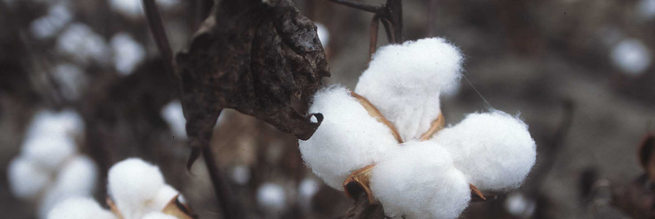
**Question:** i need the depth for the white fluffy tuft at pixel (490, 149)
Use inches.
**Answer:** ~10.7 in.

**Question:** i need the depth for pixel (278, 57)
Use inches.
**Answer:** ~9.9 in.

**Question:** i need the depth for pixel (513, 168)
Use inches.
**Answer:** ~10.8 in.

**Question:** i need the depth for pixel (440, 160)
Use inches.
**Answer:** ~10.1 in.

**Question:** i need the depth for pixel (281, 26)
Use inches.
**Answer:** ~9.8 in.

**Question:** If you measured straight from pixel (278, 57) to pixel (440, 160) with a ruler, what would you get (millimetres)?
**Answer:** ~68 mm.

